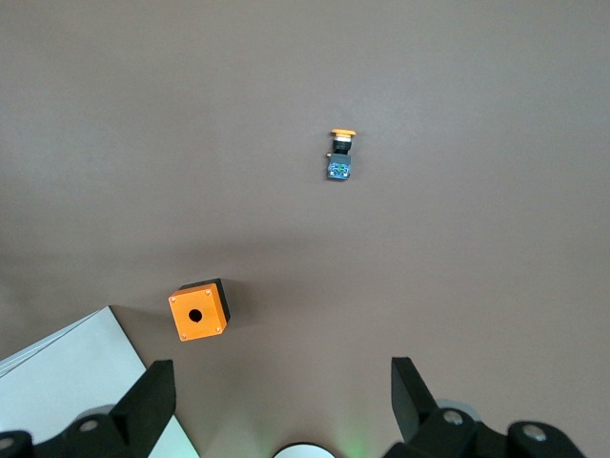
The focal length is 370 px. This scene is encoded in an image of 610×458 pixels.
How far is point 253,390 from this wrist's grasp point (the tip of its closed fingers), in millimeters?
574

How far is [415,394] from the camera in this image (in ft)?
0.394

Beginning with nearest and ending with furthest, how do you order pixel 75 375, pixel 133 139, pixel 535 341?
1. pixel 75 375
2. pixel 133 139
3. pixel 535 341

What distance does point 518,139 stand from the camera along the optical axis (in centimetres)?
59.6

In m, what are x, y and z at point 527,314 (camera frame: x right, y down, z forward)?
(0.388, 0.148, 0.644)

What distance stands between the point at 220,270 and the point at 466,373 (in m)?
0.480

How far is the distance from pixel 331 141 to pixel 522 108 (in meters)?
0.312

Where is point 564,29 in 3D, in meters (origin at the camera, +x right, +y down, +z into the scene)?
(0.399, -0.312, 0.567)

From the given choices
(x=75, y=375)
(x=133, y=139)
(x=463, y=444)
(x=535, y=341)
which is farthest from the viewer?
(x=535, y=341)

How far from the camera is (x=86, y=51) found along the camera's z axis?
58.8 cm

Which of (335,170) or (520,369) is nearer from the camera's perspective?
(335,170)

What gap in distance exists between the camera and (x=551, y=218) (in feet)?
2.020

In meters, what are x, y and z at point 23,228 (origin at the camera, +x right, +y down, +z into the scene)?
(-0.496, -0.003, 0.638)

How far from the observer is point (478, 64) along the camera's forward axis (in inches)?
22.76

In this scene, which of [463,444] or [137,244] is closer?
[463,444]

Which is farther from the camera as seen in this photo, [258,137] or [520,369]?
[520,369]

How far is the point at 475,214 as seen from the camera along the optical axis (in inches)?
24.33

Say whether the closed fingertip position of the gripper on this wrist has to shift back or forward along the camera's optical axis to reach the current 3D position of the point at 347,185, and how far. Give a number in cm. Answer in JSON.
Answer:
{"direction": "forward", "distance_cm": 45.1}

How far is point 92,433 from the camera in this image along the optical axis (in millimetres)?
100

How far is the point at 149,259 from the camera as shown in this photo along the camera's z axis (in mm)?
642

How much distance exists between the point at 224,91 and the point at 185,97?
65mm

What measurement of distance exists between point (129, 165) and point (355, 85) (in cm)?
39.8

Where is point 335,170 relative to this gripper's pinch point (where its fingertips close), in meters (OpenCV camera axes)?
(0.056, -0.155, 0.420)

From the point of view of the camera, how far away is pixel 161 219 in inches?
24.85

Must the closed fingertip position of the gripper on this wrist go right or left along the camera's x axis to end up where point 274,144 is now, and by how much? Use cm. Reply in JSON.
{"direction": "left", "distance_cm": 4.4}

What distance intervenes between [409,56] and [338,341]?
1.608 feet

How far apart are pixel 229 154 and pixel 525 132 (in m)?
0.485
